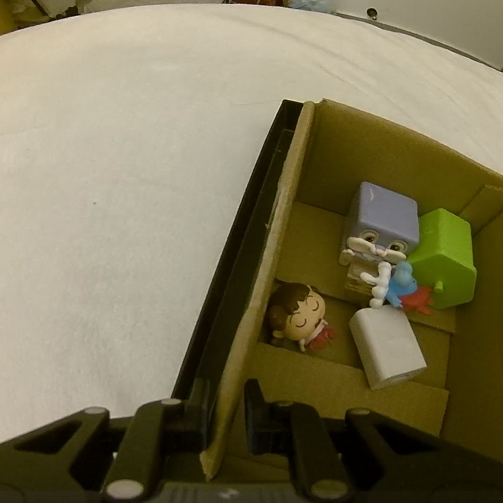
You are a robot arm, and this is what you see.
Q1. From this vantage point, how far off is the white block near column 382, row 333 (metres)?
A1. About 0.178 metres.

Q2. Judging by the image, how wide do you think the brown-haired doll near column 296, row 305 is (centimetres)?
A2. About 3.0 centimetres.

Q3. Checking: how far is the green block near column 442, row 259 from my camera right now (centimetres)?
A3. About 17.0 centimetres.

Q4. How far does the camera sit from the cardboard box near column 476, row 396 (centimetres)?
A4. About 15.5 centimetres.

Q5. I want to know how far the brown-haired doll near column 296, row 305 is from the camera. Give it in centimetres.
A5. About 18.1 centimetres.

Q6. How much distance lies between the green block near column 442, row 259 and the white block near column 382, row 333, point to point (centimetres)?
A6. About 5.6 centimetres.

